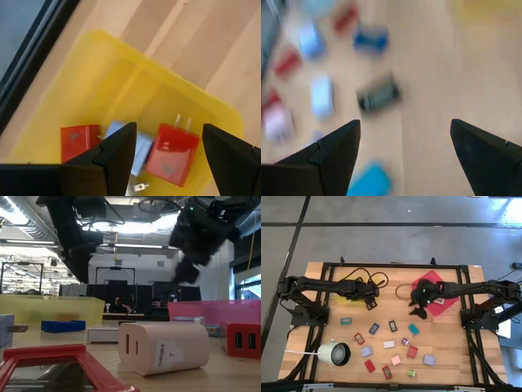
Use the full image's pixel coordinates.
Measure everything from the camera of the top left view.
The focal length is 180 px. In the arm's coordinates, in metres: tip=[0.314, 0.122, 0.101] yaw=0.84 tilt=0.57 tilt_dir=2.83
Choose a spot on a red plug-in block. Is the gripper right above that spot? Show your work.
Red plug-in block: at (171, 154)
Going straight down, the gripper lands at: (182, 130)
Gap right in the image ≈ -0.012 m
Gap up in the image ≈ -0.026 m
Image right, in the arm's axes = (cos(yaw), sin(yaw)) = (cos(0.84), sin(0.84)) = (0.667, 0.745)
Image up, in the arm's axes = (-sin(yaw), cos(yaw)) = (-0.745, 0.667)
Move = gap right * image right + gap up * image up = -0.012 * (0.667, 0.745) + (-0.026) * (-0.745, 0.667) = (0.011, -0.026) m
Target = tip + move = (0.314, 0.122) + (0.011, -0.026) = (0.325, 0.096) m
Length of the move = sqrt(0.011^2 + (-0.026)^2) = 0.028 m
Lined up (within 0.02 m)? 0.028 >= 0.02, so no
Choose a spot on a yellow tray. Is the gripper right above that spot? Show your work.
Yellow tray: at (195, 103)
Going straight down, the gripper lands at: (182, 130)
Gap right in the image ≈ 0.014 m
Gap up in the image ≈ 0.032 m
Image right, in the arm's axes = (cos(yaw), sin(yaw)) = (cos(0.84), sin(0.84)) = (0.667, 0.745)
Image up, in the arm's axes = (-sin(yaw), cos(yaw)) = (-0.745, 0.667)
Move = gap right * image right + gap up * image up = 0.014 * (0.667, 0.745) + 0.032 * (-0.745, 0.667) = (-0.015, 0.032) m
Target = tip + move = (0.314, 0.122) + (-0.015, 0.032) = (0.299, 0.154) m
Length of the move = sqrt((-0.015)^2 + 0.032^2) = 0.035 m
Lined up (within 0.02 m)? 0.035 >= 0.02, so no
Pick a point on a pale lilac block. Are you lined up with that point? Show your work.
Pale lilac block: at (139, 152)
Going straight down, the gripper lands at: (182, 130)
Gap right in the image ≈ -0.047 m
Gap up in the image ≈ -0.024 m
Image right, in the arm's axes = (cos(yaw), sin(yaw)) = (cos(0.84), sin(0.84)) = (0.667, 0.745)
Image up, in the arm's axes = (-sin(yaw), cos(yaw)) = (-0.745, 0.667)
Move = gap right * image right + gap up * image up = -0.047 * (0.667, 0.745) + (-0.024) * (-0.745, 0.667) = (-0.013, -0.051) m
Target = tip + move = (0.314, 0.122) + (-0.013, -0.051) = (0.301, 0.071) m
Length of the move = sqrt((-0.013)^2 + (-0.051)^2) = 0.053 m
Lined up (within 0.02 m)? 0.053 >= 0.02, so no
